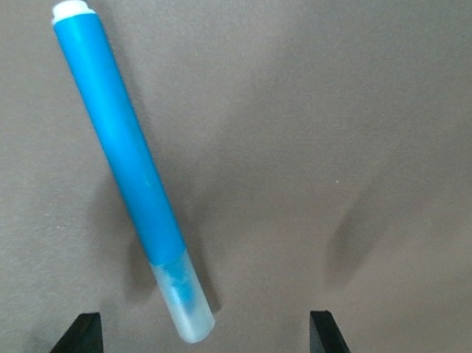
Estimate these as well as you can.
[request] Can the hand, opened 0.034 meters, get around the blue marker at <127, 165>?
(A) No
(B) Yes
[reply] B
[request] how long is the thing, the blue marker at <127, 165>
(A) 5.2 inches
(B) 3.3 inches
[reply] A
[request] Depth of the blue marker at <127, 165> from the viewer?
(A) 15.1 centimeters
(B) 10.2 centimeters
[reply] A
